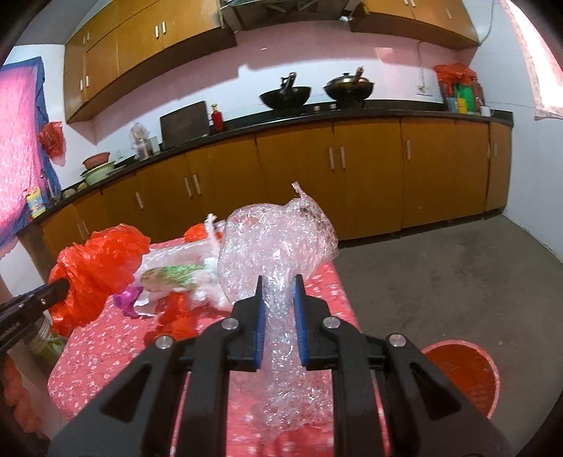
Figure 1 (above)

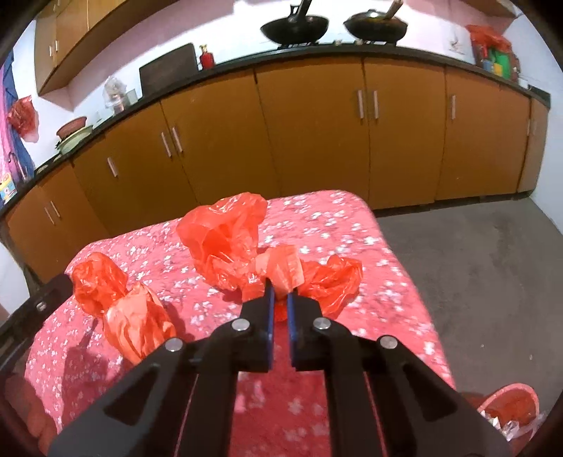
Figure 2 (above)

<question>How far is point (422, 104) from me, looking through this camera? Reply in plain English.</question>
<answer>Judging by eye, point (422, 104) is 600 mm from the camera.</answer>
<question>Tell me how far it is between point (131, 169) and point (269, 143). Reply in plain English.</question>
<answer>Point (131, 169) and point (269, 143) are 663 mm apart.</answer>
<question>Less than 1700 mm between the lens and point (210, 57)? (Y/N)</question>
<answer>Y</answer>
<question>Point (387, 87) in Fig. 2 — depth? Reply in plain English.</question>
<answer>The camera depth at point (387, 87) in Fig. 2 is 584 mm.</answer>
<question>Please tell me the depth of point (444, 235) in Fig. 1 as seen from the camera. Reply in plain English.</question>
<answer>The image puts point (444, 235) in Fig. 1 at a depth of 1104 mm.</answer>
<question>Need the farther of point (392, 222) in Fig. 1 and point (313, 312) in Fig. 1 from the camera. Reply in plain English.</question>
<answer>Comparing point (313, 312) in Fig. 1 and point (392, 222) in Fig. 1, the more distant object is point (392, 222) in Fig. 1.</answer>
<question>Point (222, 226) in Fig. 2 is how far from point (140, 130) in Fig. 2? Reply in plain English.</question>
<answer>Straight-line distance, point (140, 130) in Fig. 2 to point (222, 226) in Fig. 2: 890 mm.</answer>
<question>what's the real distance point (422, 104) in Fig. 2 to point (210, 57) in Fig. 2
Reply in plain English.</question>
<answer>The estimated distance from point (210, 57) in Fig. 2 to point (422, 104) in Fig. 2 is 1102 mm.</answer>
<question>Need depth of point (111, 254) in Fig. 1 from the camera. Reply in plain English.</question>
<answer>In camera coordinates, point (111, 254) in Fig. 1 has a depth of 153 mm.</answer>
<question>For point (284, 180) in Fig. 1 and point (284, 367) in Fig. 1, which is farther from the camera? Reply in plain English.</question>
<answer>Between point (284, 180) in Fig. 1 and point (284, 367) in Fig. 1, the object deeper in the scene is point (284, 180) in Fig. 1.</answer>
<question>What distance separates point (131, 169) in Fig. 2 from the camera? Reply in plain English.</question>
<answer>The camera is separated from point (131, 169) in Fig. 2 by 811 mm.</answer>
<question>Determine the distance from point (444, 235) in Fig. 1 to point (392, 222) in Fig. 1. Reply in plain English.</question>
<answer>Measured in 3D, the distance from point (444, 235) in Fig. 1 to point (392, 222) in Fig. 1 is 418 mm.</answer>
